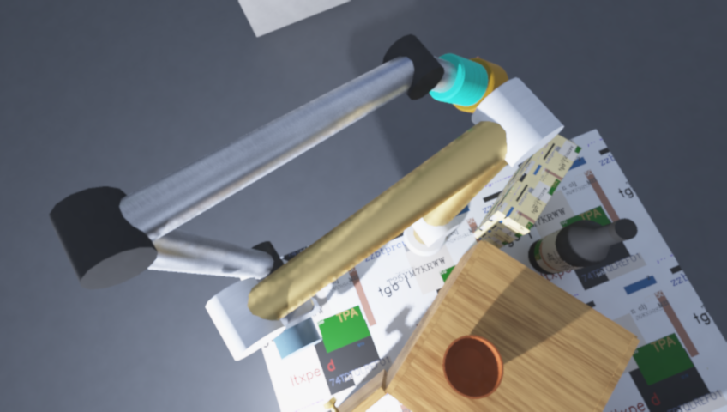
Query: Of the two, the point at (135, 209) and the bowl @ (472, 366), which is closest to the camera?
Result: point at (135, 209)
Query: So how far away from us is the bottle @ (579, 245) in this picture? (in centimetres)
Result: 63.9
Query: Judging by depth only, is the point at (542, 257) nearer to the viewer than the point at (563, 349)?
Result: No
